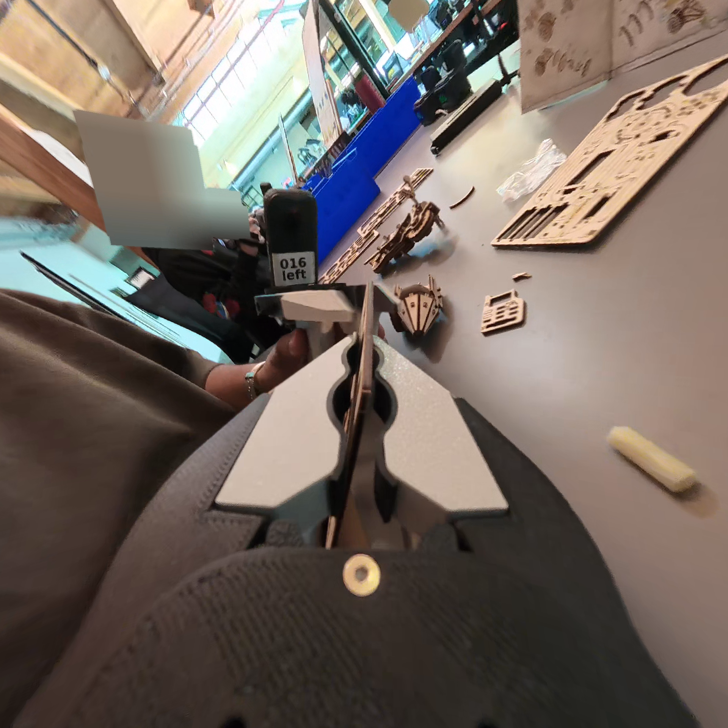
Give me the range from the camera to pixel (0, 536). roughly 18.2 centimeters
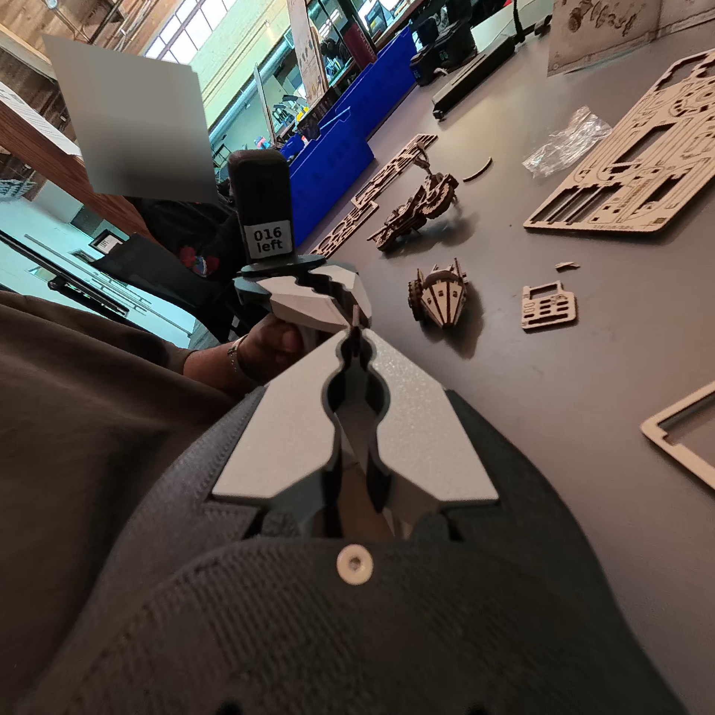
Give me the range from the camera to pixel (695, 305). roughly 14.0 centimeters
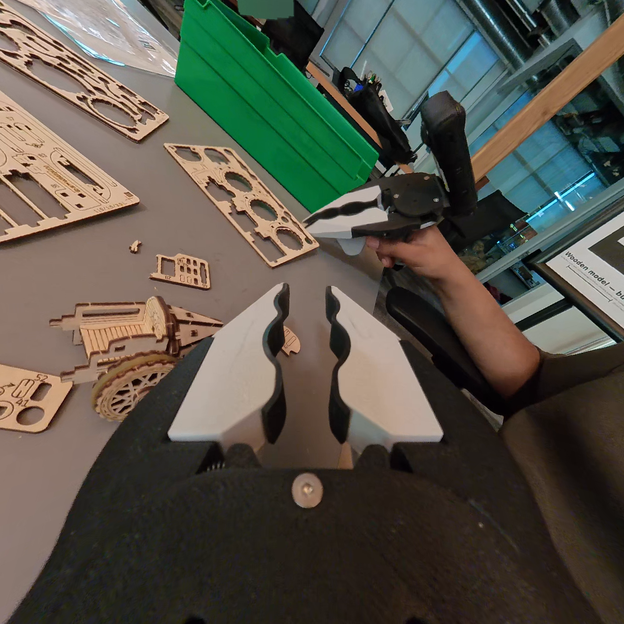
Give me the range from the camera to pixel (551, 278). roughly 59.0 centimeters
